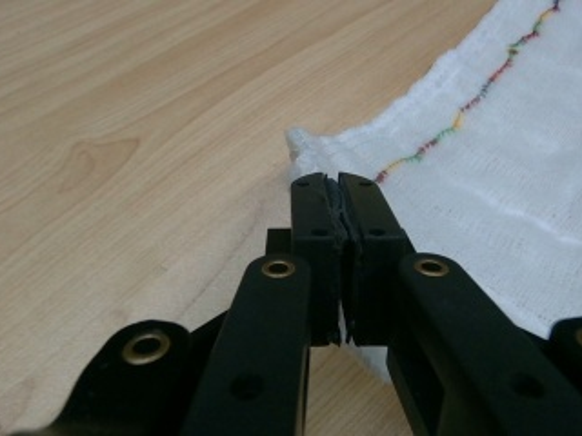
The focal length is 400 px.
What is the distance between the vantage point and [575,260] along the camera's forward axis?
14.8 cm

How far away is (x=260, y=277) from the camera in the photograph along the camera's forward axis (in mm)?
75

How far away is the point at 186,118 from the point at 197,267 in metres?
0.074

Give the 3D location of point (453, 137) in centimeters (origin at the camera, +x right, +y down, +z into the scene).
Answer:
(7.4, -3.7, 17.7)

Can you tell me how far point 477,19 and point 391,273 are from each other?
0.204 m

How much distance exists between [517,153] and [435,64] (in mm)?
64

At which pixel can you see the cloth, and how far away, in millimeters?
(555, 182), 165 millimeters

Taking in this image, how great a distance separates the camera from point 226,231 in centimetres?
15.4

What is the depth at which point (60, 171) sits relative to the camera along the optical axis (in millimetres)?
167

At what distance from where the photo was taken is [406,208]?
158 millimetres

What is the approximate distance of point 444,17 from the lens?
0.725 feet

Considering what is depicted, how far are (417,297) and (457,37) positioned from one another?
0.195 m

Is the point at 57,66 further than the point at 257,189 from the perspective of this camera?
Yes

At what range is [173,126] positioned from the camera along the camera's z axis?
18.0 centimetres

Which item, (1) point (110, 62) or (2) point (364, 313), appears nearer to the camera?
(2) point (364, 313)

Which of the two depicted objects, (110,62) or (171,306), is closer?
(171,306)

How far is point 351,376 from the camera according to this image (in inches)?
5.03

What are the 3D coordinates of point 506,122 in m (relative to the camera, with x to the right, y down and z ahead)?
(0.102, -0.045, 0.182)
